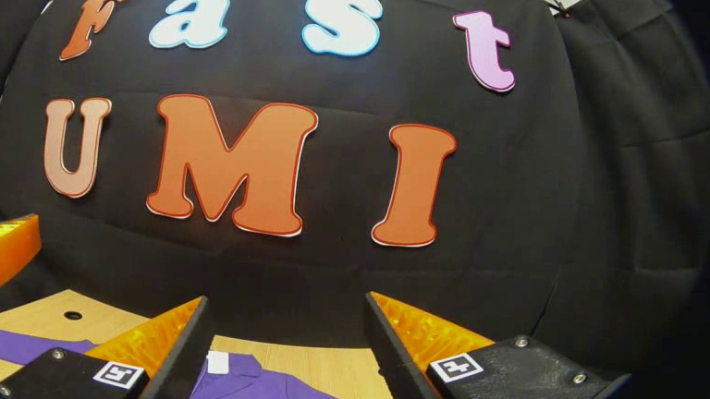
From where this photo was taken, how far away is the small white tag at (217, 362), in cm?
about 52.9 cm
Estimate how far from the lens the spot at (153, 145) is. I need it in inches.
about 20.3 in
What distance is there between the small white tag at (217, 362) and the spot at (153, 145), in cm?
about 58.0 cm
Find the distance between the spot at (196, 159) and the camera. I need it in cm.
about 53.0 cm
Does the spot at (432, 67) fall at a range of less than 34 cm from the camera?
no
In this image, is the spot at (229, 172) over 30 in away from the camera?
no
